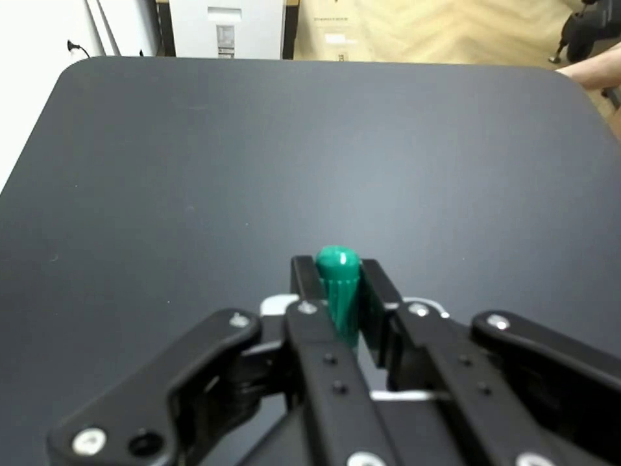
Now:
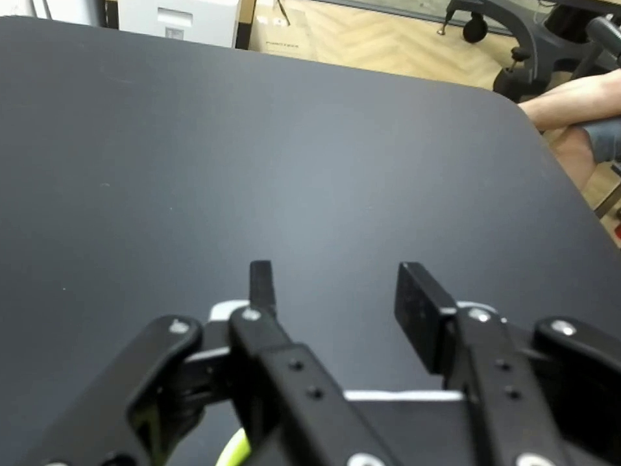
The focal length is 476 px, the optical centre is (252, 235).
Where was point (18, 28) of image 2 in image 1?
[98, 69]
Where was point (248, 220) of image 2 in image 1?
[314, 229]
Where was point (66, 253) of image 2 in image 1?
[165, 272]
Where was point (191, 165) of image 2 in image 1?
[259, 182]
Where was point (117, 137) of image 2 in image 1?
[193, 162]
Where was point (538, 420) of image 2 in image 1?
on the gripper
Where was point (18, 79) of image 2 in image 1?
[105, 118]
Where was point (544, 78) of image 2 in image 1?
[620, 18]
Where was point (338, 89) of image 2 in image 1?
[388, 88]
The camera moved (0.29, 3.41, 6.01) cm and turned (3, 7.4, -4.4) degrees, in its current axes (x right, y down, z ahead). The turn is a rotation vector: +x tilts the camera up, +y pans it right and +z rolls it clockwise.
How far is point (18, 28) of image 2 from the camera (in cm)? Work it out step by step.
Match in image 1: (98, 69)
Lens distortion: small
Without the rotation = (98, 69) rotated by (-3, -7.4, 4.4) degrees = (43, 75)
Parallax in y = 75 − 28 = 47 px
Pixels from centre = 75 − 235 = -160 px
Depth = (focal length × move down − pixels from centre × move ahead) ÷ parallax = (476 × 3.41 − (-160) × 6.01) ÷ 47 = (1623.16 − (-961.6)) ÷ 47 = 2584.76 ÷ 47 = 55.0 cm
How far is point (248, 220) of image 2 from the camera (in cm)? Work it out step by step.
Match in image 1: (314, 229)
Lens distortion: small
Without the rotation = (314, 229) rotated by (-3, -7.4, 4.4) degrees = (252, 256)
Parallax in y = 256 − 220 = 36 px
Pixels from centre = 256 − 235 = 21 px
Depth = (focal length × move down − pixels from centre × move ahead) ÷ parallax = (476 × 3.41 − 21 × 6.01) ÷ 36 = (1623.16 − 126.21) ÷ 36 = 1496.95 ÷ 36 = 41.6 cm
